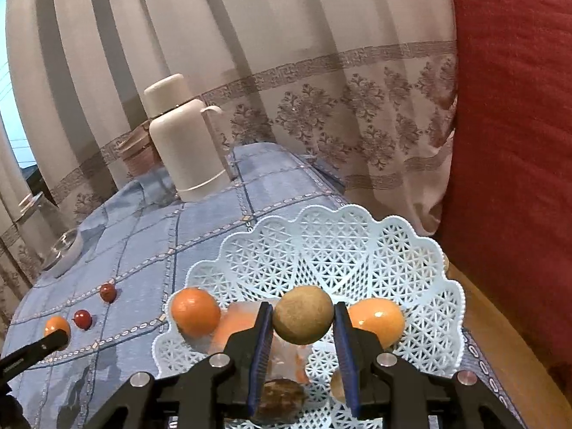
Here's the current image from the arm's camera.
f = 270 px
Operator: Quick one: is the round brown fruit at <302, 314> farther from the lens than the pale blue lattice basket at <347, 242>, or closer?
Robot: closer
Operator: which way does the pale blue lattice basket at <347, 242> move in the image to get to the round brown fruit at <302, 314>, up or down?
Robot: down
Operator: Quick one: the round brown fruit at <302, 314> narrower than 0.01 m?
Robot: nope
